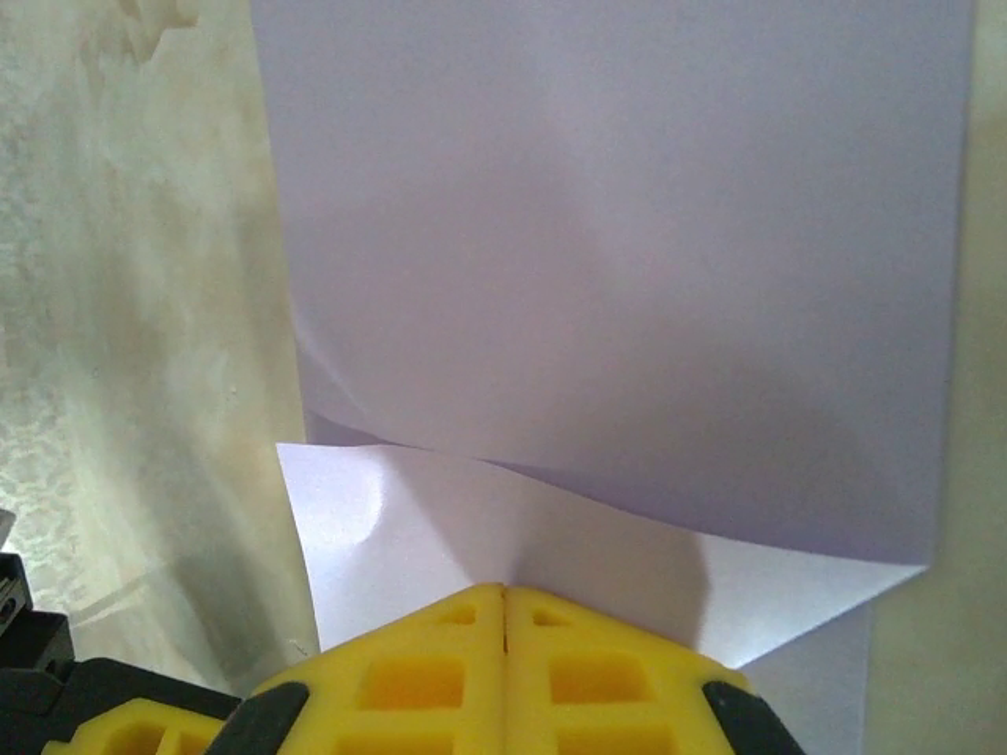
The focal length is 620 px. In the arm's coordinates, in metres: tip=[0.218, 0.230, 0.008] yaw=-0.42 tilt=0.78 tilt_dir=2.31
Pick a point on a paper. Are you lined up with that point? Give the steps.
Paper: pixel (620, 252)
Going straight down, the gripper lands at: (515, 613)
Gap right in the picture ≈ 0.017 m
Gap up in the picture ≈ 0.053 m
Picture right, in the arm's axes = (cos(yaw), sin(yaw)) = (cos(-0.42), sin(-0.42)) = (0.913, -0.408)
Picture up, in the arm's axes = (-sin(yaw), cos(yaw)) = (0.408, 0.913)
Move = gap right · picture right + gap up · picture up = 0.017 · (0.913, -0.408) + 0.053 · (0.408, 0.913) = (0.037, 0.041) m
Target = tip + move = (0.218, 0.230) + (0.037, 0.041) = (0.255, 0.271) m
Length of the move = √(0.037² + 0.041²) = 0.055 m
Lined up (within 0.02 m)? 0.055 ≥ 0.02, so no
